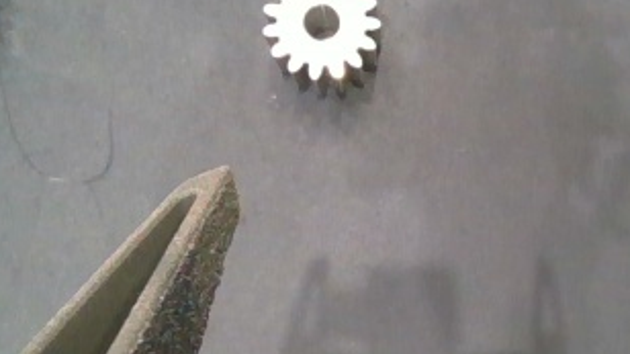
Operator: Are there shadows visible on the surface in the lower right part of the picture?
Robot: Yes, dark shadows are visible on the surface there.
Operator: Checking: how far is pixel (279, 37) from the larger gear near (322, 27), in mm? Just the number.
Robot: 23
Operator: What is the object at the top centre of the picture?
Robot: A white toothed gear
Operator: Give me the depth of pixel (201, 226). In mm, please. Just the number.
Robot: 114
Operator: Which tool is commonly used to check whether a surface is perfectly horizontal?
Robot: A spirit level
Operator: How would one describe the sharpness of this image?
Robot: Somewhat soft and grainy
